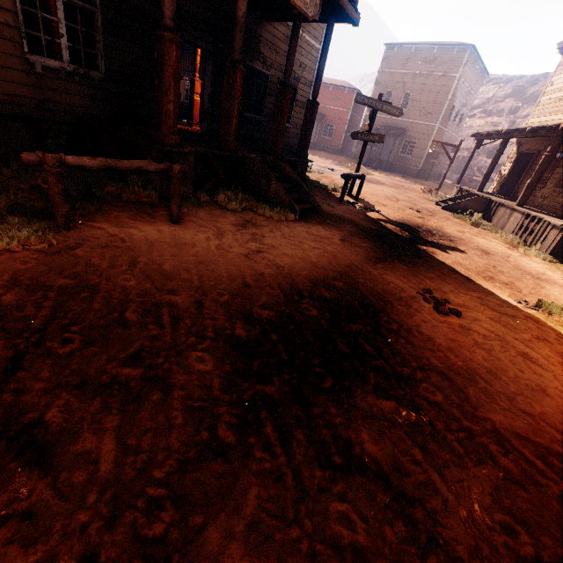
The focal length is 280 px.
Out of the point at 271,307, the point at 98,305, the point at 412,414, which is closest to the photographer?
the point at 412,414

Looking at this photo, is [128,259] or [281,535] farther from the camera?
[128,259]

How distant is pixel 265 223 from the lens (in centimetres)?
564

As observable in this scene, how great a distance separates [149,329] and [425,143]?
3319cm

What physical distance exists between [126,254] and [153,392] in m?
2.16

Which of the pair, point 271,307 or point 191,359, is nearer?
point 191,359

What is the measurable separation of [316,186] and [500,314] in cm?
818

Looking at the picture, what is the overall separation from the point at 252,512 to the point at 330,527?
1.36 feet

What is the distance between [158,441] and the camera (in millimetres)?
1656

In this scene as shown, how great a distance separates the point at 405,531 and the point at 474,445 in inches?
38.1

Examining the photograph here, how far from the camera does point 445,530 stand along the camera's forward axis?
61.6 inches

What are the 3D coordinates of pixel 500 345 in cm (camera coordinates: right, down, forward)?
(267, 78, 342)

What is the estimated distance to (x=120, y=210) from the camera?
15.1ft

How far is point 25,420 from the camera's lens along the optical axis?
62.8 inches

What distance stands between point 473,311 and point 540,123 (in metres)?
16.3

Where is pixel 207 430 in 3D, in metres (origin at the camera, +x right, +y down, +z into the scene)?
(-0.46, 0.93, 1.76)

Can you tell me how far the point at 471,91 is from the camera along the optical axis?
28984mm

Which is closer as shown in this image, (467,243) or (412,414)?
(412,414)

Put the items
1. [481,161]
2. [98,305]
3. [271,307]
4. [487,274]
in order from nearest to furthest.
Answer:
[98,305] < [271,307] < [487,274] < [481,161]

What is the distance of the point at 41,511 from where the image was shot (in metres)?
1.29

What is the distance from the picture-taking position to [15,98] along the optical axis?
5.34m

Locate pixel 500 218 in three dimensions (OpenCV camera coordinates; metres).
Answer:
(8.91, -2.55, 11.43)

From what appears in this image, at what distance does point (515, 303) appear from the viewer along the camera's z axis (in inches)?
188
